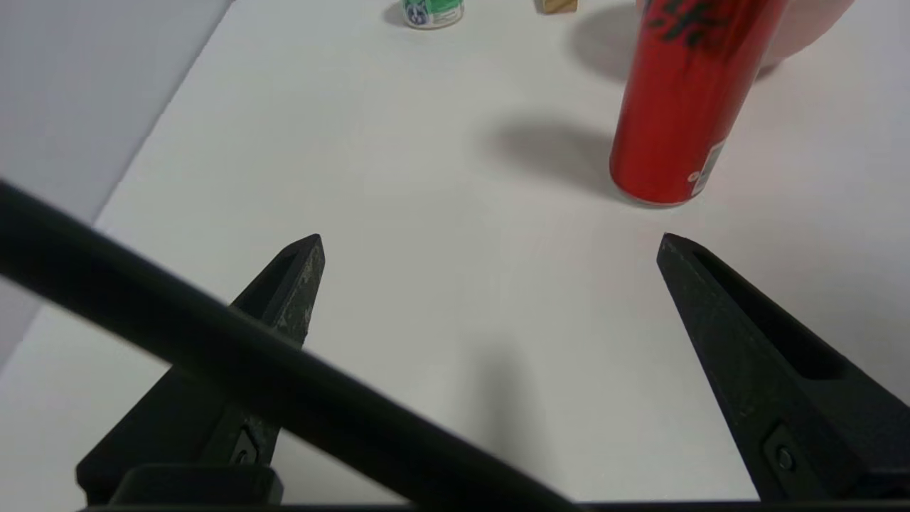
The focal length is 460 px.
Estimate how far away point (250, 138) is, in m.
0.353
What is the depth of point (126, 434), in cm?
6.4
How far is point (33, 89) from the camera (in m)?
0.281
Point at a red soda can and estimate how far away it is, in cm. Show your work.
Pixel: (675, 106)
Edge pixels: (631, 66), (739, 112)
Apparent span = sqrt((739 - 631)^2 + (112 - 66)^2) = 117 px
True span ≈ 5.7 cm
Distance from the camera = focal length * true span / apparent span = 460 * 5.7 / 117 = 22.4 cm
